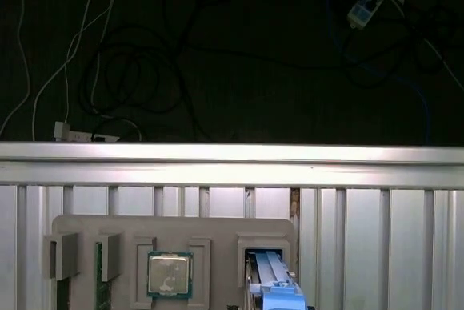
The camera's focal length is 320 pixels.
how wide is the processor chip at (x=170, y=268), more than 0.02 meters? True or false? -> true
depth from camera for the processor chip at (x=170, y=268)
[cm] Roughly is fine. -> 26
